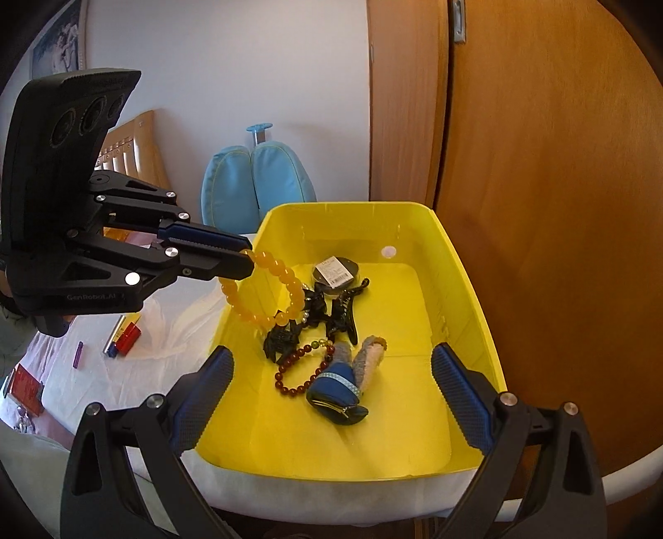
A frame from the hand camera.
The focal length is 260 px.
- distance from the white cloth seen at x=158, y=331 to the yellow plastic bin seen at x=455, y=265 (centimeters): 44.1
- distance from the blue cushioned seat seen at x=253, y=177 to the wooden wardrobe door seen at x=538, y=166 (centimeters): 85.5
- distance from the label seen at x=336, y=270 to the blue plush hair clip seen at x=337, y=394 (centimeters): 20.3
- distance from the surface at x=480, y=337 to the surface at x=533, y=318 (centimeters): 9.6
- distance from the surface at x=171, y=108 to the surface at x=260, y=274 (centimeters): 119.3
